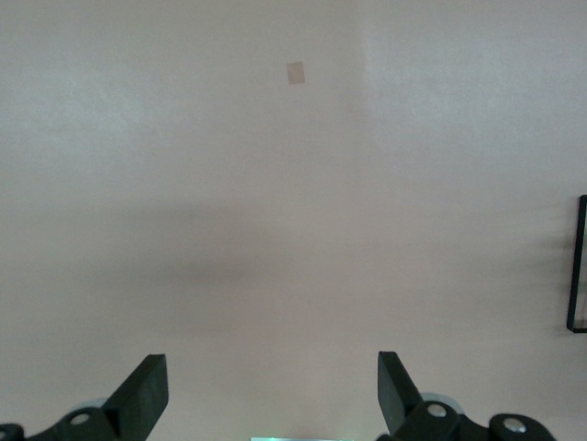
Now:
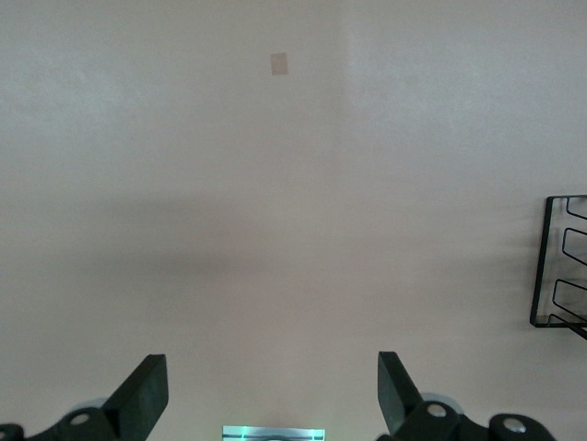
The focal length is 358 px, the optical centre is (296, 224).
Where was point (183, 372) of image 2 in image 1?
[210, 383]
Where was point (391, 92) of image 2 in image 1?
[410, 95]
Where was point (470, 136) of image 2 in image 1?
[495, 135]
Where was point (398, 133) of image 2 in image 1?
[419, 136]
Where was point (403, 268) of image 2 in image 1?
[429, 274]
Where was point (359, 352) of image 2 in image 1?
hidden
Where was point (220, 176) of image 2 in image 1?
[241, 187]
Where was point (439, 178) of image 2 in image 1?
[463, 180]
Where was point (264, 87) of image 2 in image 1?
[281, 96]
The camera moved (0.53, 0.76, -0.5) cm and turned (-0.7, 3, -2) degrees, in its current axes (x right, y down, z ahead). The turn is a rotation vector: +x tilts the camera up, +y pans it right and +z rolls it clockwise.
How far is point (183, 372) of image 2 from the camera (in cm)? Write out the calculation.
Match in image 1: (210, 383)
Lens distortion: small
Corrected for the turn = (210, 383) rotated by (0.7, -3, 2) degrees = (185, 377)
Shift in y = 377 - 372 = 5 px, too small to triangulate
Depth by eye ≈ 64.4 cm
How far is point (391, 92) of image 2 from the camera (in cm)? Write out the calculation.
Match in image 1: (410, 95)
Lens distortion: small
Corrected for the turn = (410, 95) rotated by (0.7, -3, 2) degrees = (395, 96)
Shift in x = 395 - 391 = 4 px, too small to triangulate
Depth by eye ≈ 53.1 cm
